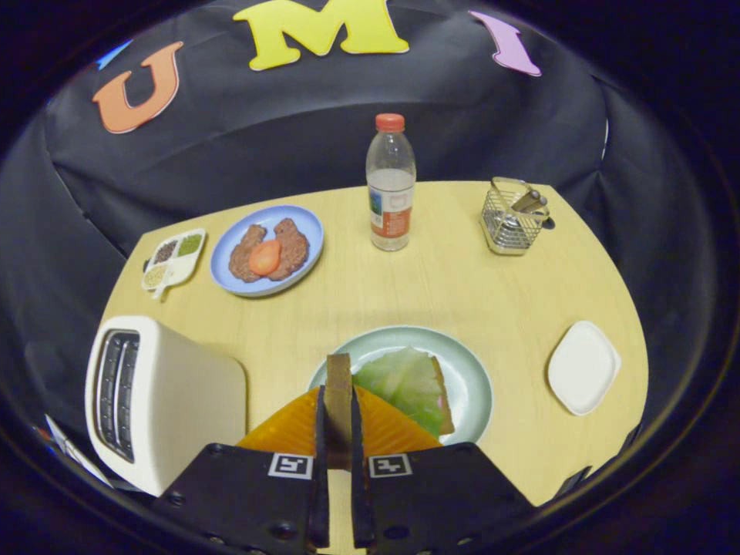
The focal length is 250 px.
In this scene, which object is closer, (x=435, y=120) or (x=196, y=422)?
(x=196, y=422)

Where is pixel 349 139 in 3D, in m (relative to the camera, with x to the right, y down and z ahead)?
(-0.039, -0.385, 0.516)

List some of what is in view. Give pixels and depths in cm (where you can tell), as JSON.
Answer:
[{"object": "toaster", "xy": [164, 401], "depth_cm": 11.3}, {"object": "wooden table", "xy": [457, 285], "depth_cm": 34.6}, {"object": "bottom bread", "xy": [444, 401], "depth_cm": 21.7}, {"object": "pale green plate", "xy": [472, 369], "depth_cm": 25.0}, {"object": "white square tray", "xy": [583, 368]}]

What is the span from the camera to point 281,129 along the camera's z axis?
0.460 metres

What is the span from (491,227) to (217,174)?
65.0 cm

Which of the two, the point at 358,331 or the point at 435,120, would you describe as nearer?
the point at 358,331

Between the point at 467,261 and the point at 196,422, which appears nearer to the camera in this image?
the point at 196,422

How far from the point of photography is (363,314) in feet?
1.074

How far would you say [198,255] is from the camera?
0.414m

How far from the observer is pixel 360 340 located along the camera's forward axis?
0.273 meters

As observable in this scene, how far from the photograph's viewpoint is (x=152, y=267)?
372mm

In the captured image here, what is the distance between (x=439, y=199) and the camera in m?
0.482

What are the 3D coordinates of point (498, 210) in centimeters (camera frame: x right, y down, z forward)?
(21.0, -12.3, 34.9)

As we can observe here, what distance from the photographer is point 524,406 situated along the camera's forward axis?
0.222 metres

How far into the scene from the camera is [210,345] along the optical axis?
0.298 metres

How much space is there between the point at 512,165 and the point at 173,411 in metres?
0.934

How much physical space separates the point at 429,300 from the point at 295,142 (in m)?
0.513

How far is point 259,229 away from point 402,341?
338 millimetres
